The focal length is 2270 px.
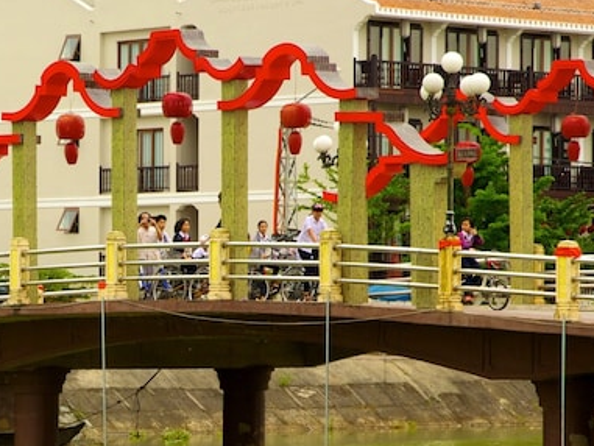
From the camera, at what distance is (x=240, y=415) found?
40.0 metres

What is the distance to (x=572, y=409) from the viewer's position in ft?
102

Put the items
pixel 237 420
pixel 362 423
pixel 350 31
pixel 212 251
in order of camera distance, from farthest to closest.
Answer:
pixel 350 31
pixel 362 423
pixel 237 420
pixel 212 251

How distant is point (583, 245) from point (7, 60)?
23022 mm

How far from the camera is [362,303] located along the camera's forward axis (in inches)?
1253

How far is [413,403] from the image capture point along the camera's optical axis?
5174 cm

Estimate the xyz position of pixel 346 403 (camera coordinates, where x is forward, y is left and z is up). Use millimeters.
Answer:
(50500, -1109, -4007)

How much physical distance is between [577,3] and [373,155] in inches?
395

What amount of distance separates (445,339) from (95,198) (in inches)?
1617

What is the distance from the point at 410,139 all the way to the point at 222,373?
9.31 m

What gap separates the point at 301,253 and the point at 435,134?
13.6 feet

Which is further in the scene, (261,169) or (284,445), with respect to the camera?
(261,169)

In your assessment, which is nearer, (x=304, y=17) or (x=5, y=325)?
(x=5, y=325)

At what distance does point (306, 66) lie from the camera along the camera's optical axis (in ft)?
106

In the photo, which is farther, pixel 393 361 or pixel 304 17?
pixel 304 17

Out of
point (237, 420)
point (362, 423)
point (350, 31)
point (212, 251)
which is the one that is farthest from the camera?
point (350, 31)

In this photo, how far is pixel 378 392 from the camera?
51.3m

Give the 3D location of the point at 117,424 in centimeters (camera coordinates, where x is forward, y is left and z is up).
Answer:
(4665, 370, -417)

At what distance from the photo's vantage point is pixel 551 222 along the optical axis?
5918 centimetres

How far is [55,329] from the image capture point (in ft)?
114

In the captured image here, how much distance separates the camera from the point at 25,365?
1408 inches

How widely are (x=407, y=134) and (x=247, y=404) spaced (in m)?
8.74

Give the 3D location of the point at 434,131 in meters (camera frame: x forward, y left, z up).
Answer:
(37.39, -2.25, 1.49)
